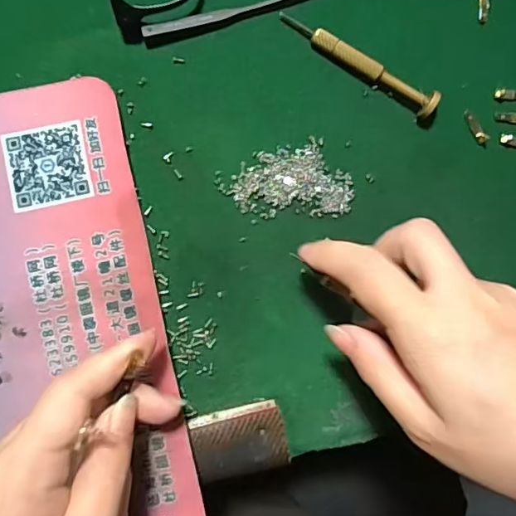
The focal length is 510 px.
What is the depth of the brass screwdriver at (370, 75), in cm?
26.8
